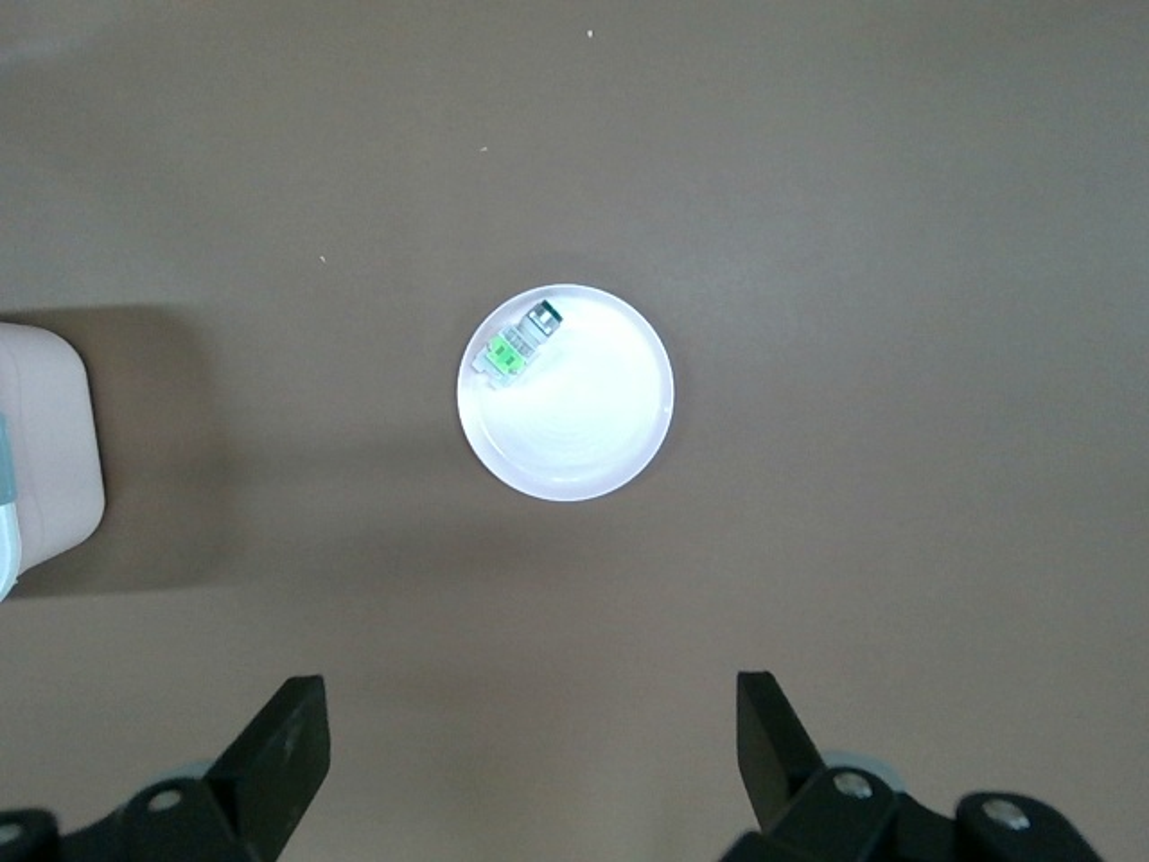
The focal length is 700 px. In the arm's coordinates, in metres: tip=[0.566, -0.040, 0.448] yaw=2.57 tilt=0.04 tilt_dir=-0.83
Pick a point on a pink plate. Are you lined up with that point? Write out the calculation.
Pink plate: pixel (600, 422)
Going straight down, the gripper lands at: (581, 447)
Error right in the image ≈ 0.017 m
Error up in the image ≈ 0.022 m
Image right, in the arm's axes = (cos(yaw), sin(yaw)) = (cos(2.57), sin(2.57)) = (-0.841, 0.541)
Image up, in the arm's axes = (-sin(yaw), cos(yaw)) = (-0.541, -0.841)
Move = error right × image right + error up × image up = 0.017 × (-0.841, 0.541) + 0.022 × (-0.541, -0.841) = (-0.026, -0.009) m
Target = tip + move = (0.566, -0.040) + (-0.026, -0.009) = (0.540, -0.049) m
Distance to move = √((-0.026)² + (-0.009)²) = 0.028 m
Lined up (within 0.02 m)? 0.028 ≥ 0.02, so no
